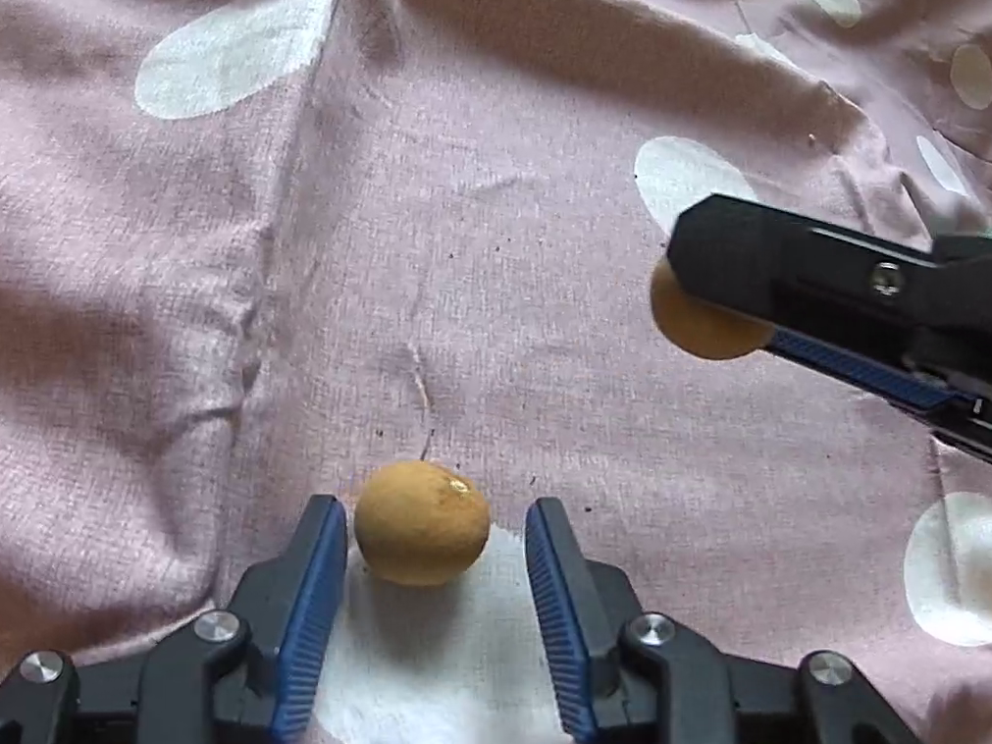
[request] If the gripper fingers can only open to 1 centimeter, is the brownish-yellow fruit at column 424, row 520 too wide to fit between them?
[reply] Yes
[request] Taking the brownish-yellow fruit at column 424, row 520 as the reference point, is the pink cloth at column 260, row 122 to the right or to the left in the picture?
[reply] left
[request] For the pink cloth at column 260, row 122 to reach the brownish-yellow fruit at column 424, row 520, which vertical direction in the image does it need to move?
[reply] down
